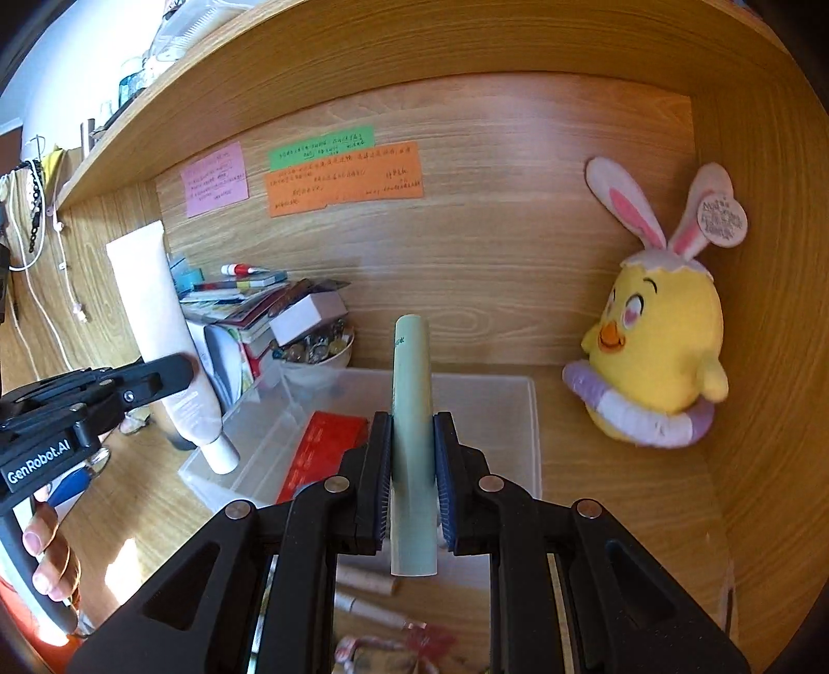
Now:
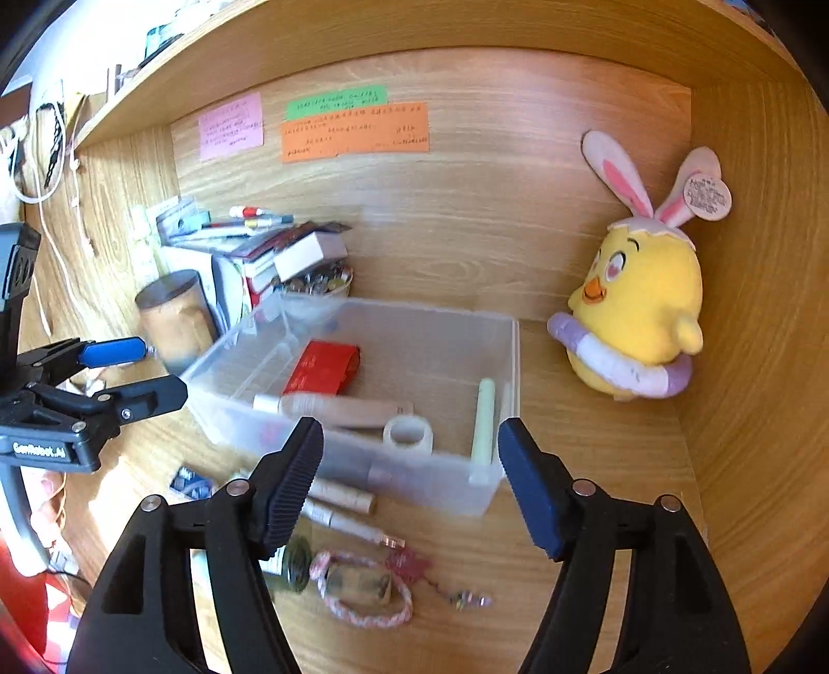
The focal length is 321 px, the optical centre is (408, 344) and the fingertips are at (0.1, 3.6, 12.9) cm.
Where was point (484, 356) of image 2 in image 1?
[501, 422]
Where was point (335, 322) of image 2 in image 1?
[340, 387]
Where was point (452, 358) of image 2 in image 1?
[467, 425]
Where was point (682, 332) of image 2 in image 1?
[709, 383]
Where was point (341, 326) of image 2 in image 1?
[346, 393]
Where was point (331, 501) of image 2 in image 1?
[352, 586]
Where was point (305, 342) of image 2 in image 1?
[310, 412]
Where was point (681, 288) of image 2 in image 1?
[702, 328]
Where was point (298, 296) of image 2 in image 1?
[298, 365]
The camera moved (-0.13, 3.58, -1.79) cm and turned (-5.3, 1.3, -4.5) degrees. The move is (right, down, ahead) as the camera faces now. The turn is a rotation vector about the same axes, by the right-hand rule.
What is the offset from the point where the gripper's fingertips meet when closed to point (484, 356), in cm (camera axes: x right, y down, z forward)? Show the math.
In image 1: (501, 422)
Lens distortion: too large to triangulate
Estimated depth ~ 30.6 cm
Right of the camera ~ 7.4 cm
Down from the camera ~ 1.2 cm
Offset = (right, down, depth) - fingertips = (7.4, 1.2, 30.6) - (0.1, 3.6, 12.9) = (7.3, -2.4, 17.7) cm
Would closing now pinch that exact spot? no
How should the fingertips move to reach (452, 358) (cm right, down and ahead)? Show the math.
In image 1: (467, 425)
Lens distortion: small
With the camera's turn undone = (467, 425) rotated by (5.3, -1.3, 4.5) degrees = (453, 398)
Shift in y = 398 - 358 = 40 px
Pixels from centre = 398 - 344 = 54 px
Depth = (focal length * move down - pixels from centre * move ahead) / shift = (321 * 3.58 - 54 * (-1.79)) / 40 = (1149.18 - (-96.66)) / 40 = 1245.84 / 40 = 31.1 cm
Right of the camera = (x - centre x) * depth / focal length = (452 - 408) * 31.1 / 321 = 4.3 cm
Down from the camera = (y - centre y) * depth / focal length = (358 - 344) * 31.1 / 321 = 1.4 cm
Offset = (right, down, depth) - fingertips = (4.3, 1.4, 31.1) - (0.1, 3.6, 12.9) = (4.2, -2.2, 18.2) cm
Would closing now pinch that exact spot? no
